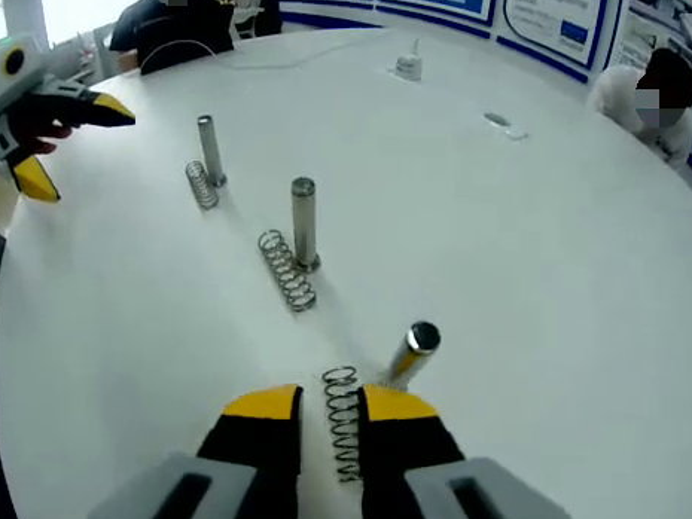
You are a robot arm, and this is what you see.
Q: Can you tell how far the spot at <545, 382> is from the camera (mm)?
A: 140 mm
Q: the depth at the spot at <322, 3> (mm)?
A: 2646 mm
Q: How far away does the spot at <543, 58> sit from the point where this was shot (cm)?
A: 141.1 cm
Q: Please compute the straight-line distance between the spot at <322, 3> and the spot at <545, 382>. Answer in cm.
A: 386.9 cm
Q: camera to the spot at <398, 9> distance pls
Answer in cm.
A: 204.4 cm
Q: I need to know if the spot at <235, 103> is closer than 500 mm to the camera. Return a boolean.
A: True
